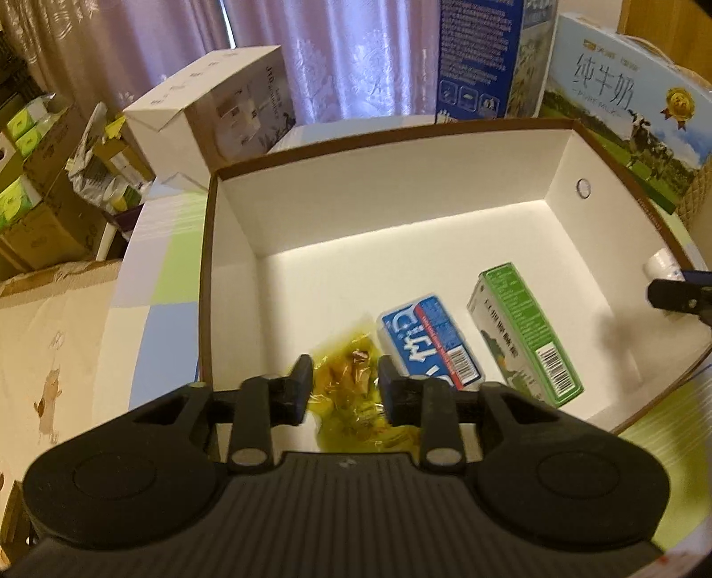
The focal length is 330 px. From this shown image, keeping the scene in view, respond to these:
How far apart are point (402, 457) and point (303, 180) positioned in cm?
23.5

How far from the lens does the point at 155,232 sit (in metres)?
0.37

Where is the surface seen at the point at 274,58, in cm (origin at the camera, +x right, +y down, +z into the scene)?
(-9.6, -29.3, 35.4)

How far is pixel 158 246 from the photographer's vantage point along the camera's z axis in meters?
0.35

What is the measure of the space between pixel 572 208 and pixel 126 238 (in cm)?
110.1

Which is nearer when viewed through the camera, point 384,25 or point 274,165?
point 274,165

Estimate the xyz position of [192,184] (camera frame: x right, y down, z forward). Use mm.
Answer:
(-200, -127, 382)

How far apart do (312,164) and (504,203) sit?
219 millimetres

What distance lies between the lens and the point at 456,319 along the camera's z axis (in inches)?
10.93

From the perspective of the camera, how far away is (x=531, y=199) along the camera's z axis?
1.105ft

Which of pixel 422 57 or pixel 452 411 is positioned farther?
pixel 422 57

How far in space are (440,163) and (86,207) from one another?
3.412 ft

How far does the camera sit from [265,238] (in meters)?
0.31

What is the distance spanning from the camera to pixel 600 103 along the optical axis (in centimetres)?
31.8

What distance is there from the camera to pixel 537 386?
0.19m

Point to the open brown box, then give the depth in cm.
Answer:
(208,248), 19.7 cm

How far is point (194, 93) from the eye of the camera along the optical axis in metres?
0.29

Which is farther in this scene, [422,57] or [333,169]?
[422,57]
